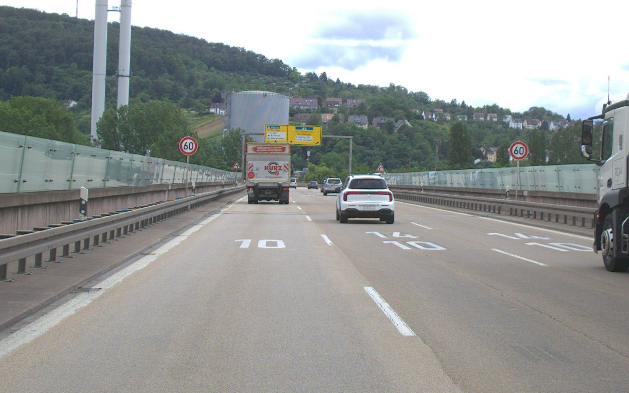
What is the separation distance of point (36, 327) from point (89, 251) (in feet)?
35.3

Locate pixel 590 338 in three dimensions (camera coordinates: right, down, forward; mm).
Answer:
(2718, 1391, 13335)

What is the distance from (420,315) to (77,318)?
3828 mm

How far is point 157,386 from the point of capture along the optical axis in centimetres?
994

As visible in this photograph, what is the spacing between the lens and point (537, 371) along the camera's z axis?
10978 mm

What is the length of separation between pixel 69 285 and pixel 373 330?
216 inches

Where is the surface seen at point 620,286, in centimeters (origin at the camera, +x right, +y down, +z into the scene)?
(451, 132, 2002)

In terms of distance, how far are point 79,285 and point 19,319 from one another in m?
4.18

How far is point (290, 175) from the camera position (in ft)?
251

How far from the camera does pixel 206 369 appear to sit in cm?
1080

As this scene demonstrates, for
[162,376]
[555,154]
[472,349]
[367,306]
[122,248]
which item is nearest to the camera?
[162,376]

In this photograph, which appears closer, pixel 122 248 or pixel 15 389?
pixel 15 389

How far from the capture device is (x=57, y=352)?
38.3 ft

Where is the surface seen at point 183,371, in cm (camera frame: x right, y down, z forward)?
(-104, 139, 1077)

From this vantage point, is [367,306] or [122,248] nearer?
[367,306]

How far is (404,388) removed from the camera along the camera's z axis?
10032 millimetres

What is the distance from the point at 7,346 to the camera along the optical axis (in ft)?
39.6

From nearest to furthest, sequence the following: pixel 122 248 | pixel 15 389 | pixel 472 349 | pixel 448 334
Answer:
1. pixel 15 389
2. pixel 472 349
3. pixel 448 334
4. pixel 122 248

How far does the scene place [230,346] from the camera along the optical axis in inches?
486

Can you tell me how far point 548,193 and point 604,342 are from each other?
42.5m

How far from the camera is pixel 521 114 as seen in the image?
5451 centimetres

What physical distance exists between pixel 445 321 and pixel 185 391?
18.2 ft
